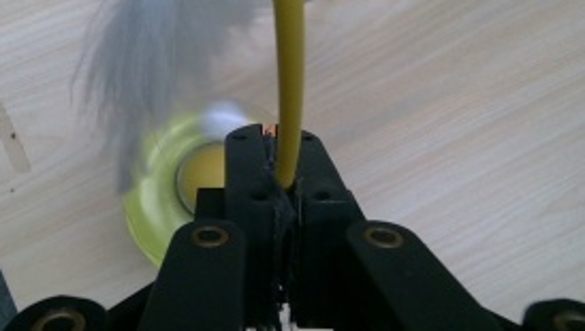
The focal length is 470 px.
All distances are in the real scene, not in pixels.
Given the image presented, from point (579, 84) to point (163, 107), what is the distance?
28.0 centimetres

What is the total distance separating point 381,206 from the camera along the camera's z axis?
300 mm

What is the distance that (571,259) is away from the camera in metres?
0.33

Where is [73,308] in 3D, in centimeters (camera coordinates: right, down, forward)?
(-2.9, 1.9, 5.9)

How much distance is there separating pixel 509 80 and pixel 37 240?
316 mm

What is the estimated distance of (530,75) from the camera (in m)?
0.33

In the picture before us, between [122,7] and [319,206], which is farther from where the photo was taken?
[122,7]

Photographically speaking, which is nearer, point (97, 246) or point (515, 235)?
point (97, 246)

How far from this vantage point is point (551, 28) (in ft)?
1.11

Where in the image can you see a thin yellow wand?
(285,22)

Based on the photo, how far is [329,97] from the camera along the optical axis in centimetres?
29.9

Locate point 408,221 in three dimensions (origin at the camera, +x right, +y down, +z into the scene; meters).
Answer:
(0.071, 0.034, 0.303)

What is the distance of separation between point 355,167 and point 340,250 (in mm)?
221

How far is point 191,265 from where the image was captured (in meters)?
0.07

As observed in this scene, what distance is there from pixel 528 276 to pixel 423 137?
0.356 feet

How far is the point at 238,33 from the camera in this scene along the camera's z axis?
289 mm

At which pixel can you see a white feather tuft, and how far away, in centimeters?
(144,45), 27.5 centimeters

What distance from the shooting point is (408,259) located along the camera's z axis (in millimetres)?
73

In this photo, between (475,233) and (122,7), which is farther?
(475,233)
